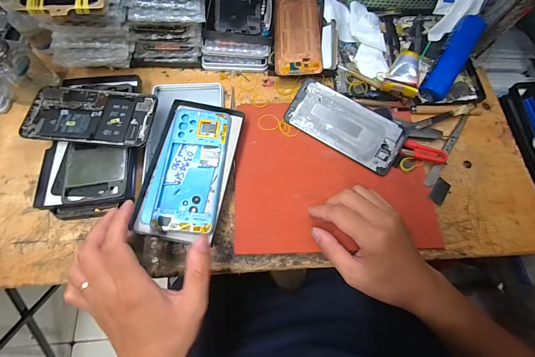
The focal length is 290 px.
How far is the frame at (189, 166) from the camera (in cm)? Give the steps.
Opposite edges: (200, 108), (172, 238)
True size across the view ≈ 16.6 cm
Size in pixels = √((200 − 172)² + (238 − 108)²) = 133 px
Distance = focal length × true size ÷ size in pixels = 290 × 16.6 ÷ 133 = 36.2 cm
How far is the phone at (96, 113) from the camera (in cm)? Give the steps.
Opposite edges: (27, 111), (152, 121)
True size across the view ≈ 16.1 cm
Size in pixels = √((152 − 27)² + (121 − 111)²) = 125 px
Distance = focal length × true size ÷ size in pixels = 290 × 16.1 ÷ 125 = 37.4 cm
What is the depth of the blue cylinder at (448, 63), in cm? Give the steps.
Opposite edges: (476, 15), (427, 101)
True size across the view ≈ 14.6 cm
Size in pixels = √((476 − 427)² + (101 − 15)²) = 99 px
Distance = focal length × true size ÷ size in pixels = 290 × 14.6 ÷ 99 = 42.8 cm
